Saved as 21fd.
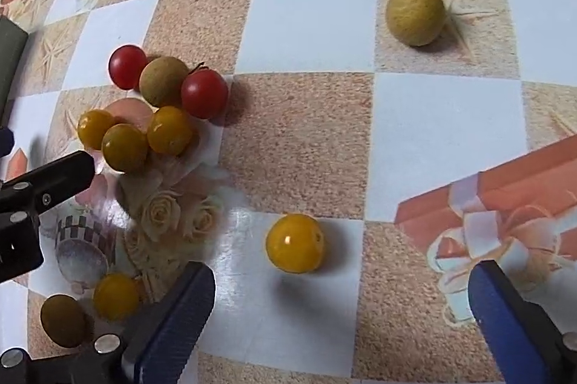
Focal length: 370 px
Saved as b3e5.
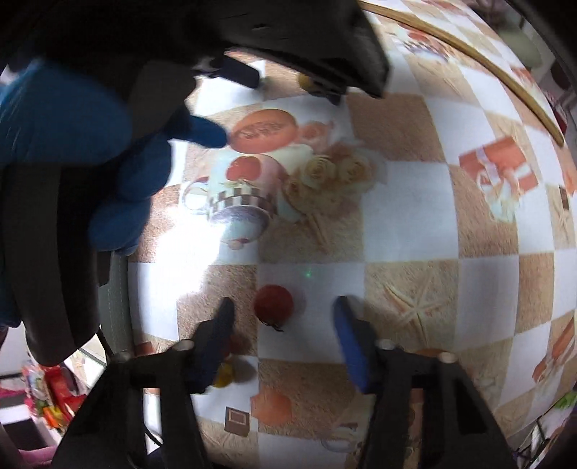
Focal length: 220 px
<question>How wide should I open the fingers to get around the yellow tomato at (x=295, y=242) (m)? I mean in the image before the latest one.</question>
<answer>~0.022 m.</answer>
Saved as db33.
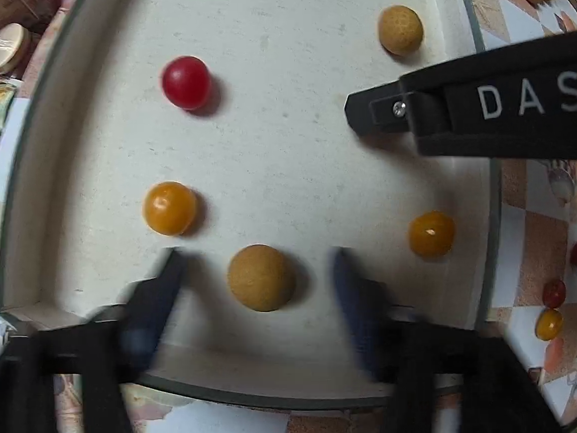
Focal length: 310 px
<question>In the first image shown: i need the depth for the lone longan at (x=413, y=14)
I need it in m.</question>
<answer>~0.139 m.</answer>
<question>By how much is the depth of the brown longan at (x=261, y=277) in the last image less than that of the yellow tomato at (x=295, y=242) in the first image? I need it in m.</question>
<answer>0.020 m.</answer>
